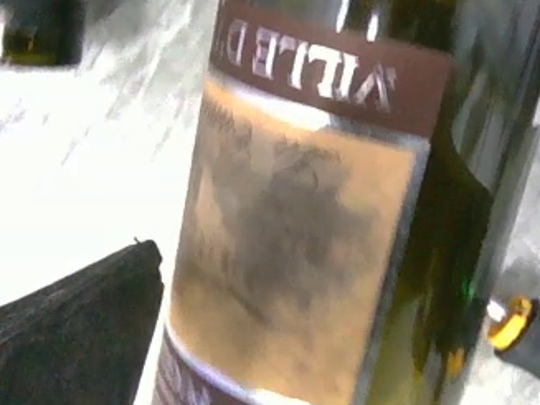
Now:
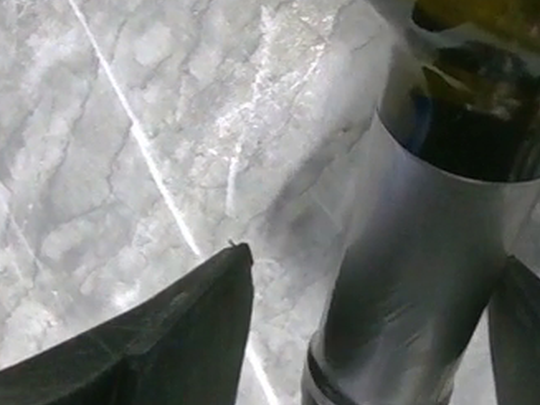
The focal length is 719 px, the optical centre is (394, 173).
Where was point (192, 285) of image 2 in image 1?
on the gripper
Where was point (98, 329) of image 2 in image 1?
on the gripper
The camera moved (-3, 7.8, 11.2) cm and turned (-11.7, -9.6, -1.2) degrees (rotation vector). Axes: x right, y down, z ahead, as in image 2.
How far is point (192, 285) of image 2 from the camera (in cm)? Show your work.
Match in image 1: it moves with the camera, so can't triangulate
Estimated depth ≈ 11.9 cm
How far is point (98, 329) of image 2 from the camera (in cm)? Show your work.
Match in image 1: it moves with the camera, so can't triangulate
Estimated depth ≈ 9.8 cm
